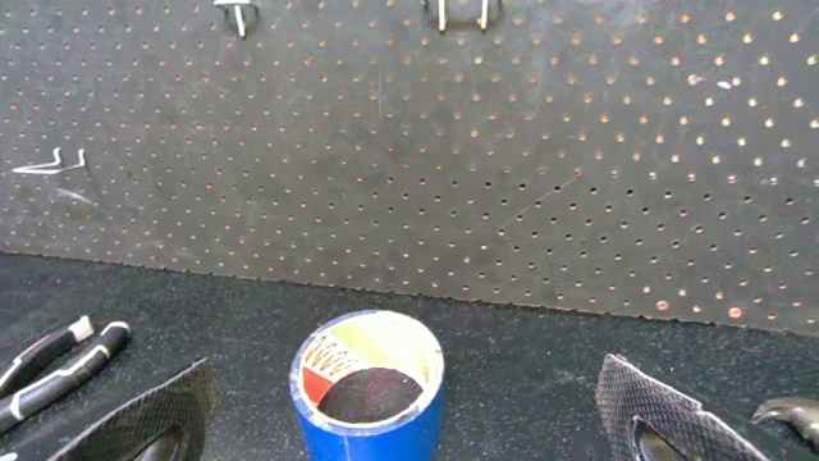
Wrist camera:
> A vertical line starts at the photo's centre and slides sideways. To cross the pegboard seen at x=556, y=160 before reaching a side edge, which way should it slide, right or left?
right
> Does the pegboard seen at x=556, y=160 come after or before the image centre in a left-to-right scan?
after
